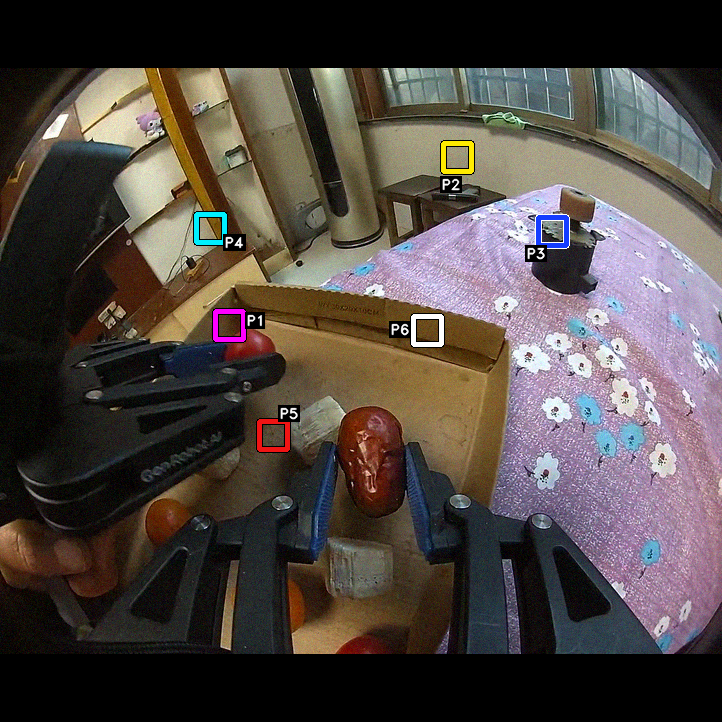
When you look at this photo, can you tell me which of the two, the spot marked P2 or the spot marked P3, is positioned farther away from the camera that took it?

spot marked P2

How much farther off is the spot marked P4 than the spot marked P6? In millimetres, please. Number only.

1276

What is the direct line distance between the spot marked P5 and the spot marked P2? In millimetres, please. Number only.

1543

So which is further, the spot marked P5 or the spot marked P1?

spot marked P1

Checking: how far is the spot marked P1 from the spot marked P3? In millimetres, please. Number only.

280

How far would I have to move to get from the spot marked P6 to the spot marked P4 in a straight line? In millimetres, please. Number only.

1932

